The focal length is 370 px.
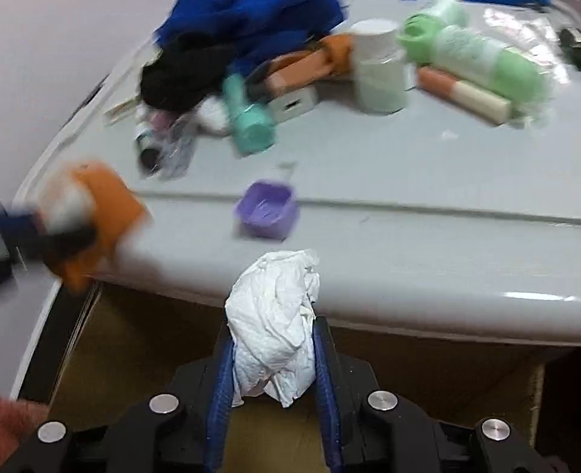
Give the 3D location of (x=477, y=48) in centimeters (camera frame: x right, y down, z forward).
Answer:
(14.6, -14.6, 23.8)

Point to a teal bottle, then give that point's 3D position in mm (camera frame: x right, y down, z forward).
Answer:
[251,118], at (-29, -89, 271)

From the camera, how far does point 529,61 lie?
0.715 feet

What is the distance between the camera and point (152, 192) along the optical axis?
0.968 ft

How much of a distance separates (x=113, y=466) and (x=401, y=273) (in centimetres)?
17.6

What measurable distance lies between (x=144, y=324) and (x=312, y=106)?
0.274 meters

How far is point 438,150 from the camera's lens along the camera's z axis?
0.246m

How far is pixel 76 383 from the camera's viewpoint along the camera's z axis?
28.0cm

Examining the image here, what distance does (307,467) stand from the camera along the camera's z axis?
0.439 metres

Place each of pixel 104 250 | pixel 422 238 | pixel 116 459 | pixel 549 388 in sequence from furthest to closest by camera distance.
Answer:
1. pixel 549 388
2. pixel 422 238
3. pixel 104 250
4. pixel 116 459

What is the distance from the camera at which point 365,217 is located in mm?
230

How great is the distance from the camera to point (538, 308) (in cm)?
16.7

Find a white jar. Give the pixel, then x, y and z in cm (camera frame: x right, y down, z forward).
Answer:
(378, 70), at (6.7, -12.5, 25.6)

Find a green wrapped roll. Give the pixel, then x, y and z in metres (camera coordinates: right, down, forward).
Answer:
(478, 58), at (0.146, -0.137, 0.238)

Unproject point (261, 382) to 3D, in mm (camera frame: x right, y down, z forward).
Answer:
(-9, 48, 115)

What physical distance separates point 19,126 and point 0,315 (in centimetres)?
34.7

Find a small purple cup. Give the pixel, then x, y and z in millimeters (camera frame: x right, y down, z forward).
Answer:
(266, 210), at (-15, -17, 238)

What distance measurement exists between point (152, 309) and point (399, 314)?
0.278m

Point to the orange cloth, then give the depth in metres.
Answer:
(102, 210), 0.160 metres

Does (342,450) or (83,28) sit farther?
(83,28)

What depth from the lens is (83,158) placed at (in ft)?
1.190

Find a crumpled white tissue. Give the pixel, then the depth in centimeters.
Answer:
(275, 319), 11.4 centimeters

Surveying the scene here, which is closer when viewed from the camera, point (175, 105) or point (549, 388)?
point (175, 105)
